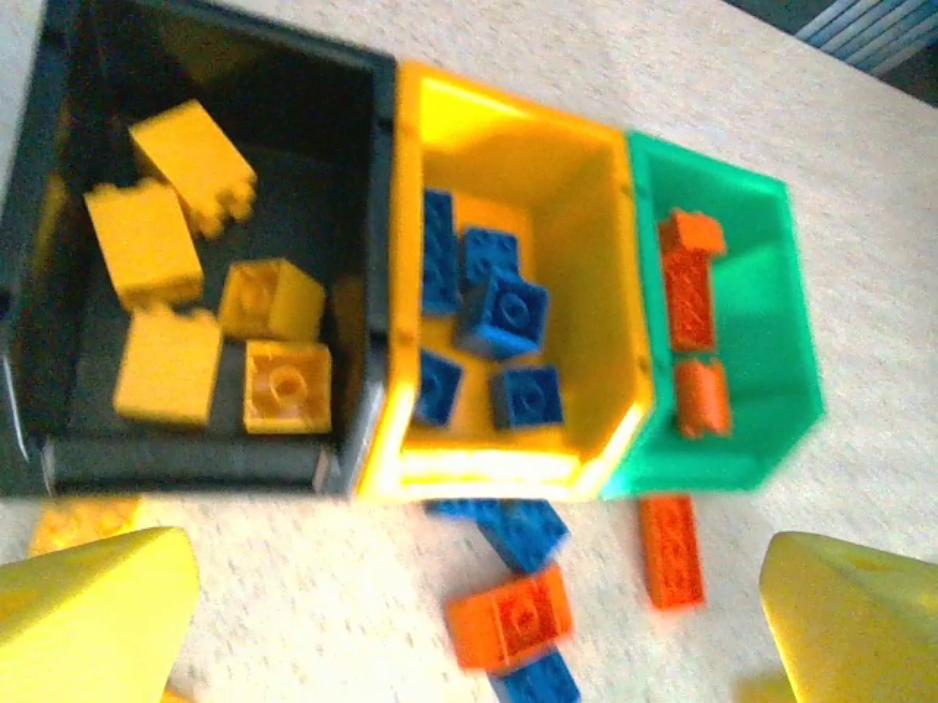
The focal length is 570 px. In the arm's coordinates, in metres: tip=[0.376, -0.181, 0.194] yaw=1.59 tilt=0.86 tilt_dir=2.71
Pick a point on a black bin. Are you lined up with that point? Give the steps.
Black bin: at (176, 462)
Where the gripper would land if lowered straight down: (293, 529)
Gap right in the image: about -0.050 m
Gap up in the image: about 0.024 m
Image right, in the arm's axes = (cos(yaw), sin(yaw)) = (cos(1.59), sin(1.59)) = (-0.019, 1.000)
Image up, in the arm's axes = (-sin(yaw), cos(yaw)) = (-1.000, -0.019)
Move = gap right * image right + gap up * image up = -0.050 * (-0.019, 1.000) + 0.024 * (-1.000, -0.019) = (-0.023, -0.050) m
Goal = tip + move = (0.376, -0.181) + (-0.023, -0.050) = (0.353, -0.231) m
Length of the move = sqrt((-0.023)^2 + (-0.050)^2) = 0.055 m
Lined up (within 0.02 m)? 0.055 >= 0.02, so no
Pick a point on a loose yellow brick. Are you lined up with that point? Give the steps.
Loose yellow brick: at (81, 520)
Where the gripper would land if lowered straight down: (293, 529)
Gap right in the image: about -0.078 m
Gap up in the image: about 0.003 m
Image right, in the arm's axes = (cos(yaw), sin(yaw)) = (cos(1.59), sin(1.59)) = (-0.019, 1.000)
Image up, in the arm's axes = (-sin(yaw), cos(yaw)) = (-1.000, -0.019)
Move = gap right * image right + gap up * image up = -0.078 * (-0.019, 1.000) + 0.003 * (-1.000, -0.019) = (-0.002, -0.078) m
Goal = tip + move = (0.376, -0.181) + (-0.002, -0.078) = (0.374, -0.259) m
Length of the move = sqrt((-0.002)^2 + (-0.078)^2) = 0.078 m
Lined up (within 0.02 m)? 0.078 >= 0.02, so no
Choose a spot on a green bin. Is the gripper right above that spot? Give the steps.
Green bin: at (762, 337)
Where the gripper would land if lowered straight down: (293, 529)
Gap right in the image: about 0.248 m
Gap up in the image: about 0.106 m
Image right, in the arm's axes = (cos(yaw), sin(yaw)) = (cos(1.59), sin(1.59)) = (-0.019, 1.000)
Image up, in the arm's axes = (-sin(yaw), cos(yaw)) = (-1.000, -0.019)
Move = gap right * image right + gap up * image up = 0.248 * (-0.019, 1.000) + 0.106 * (-1.000, -0.019) = (-0.111, 0.246) m
Goal = tip + move = (0.376, -0.181) + (-0.111, 0.246) = (0.265, 0.065) m
Length of the move = sqrt((-0.111)^2 + 0.246^2) = 0.270 m
Lined up (within 0.02 m)? 0.270 >= 0.02, so no
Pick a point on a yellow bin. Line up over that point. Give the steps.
Yellow bin: at (499, 472)
Where the gripper would land if lowered straight down: (293, 529)
Gap right in the image: about 0.083 m
Gap up in the image: about 0.025 m
Image right, in the arm's axes = (cos(yaw), sin(yaw)) = (cos(1.59), sin(1.59)) = (-0.019, 1.000)
Image up, in the arm's axes = (-sin(yaw), cos(yaw)) = (-1.000, -0.019)
Move = gap right * image right + gap up * image up = 0.083 * (-0.019, 1.000) + 0.025 * (-1.000, -0.019) = (-0.027, 0.083) m
Goal = tip + move = (0.376, -0.181) + (-0.027, 0.083) = (0.349, -0.098) m
Length of the move = sqrt((-0.027)^2 + 0.083^2) = 0.087 m
Lined up before the move (within 0.02 m)? 0.087 >= 0.02, so no
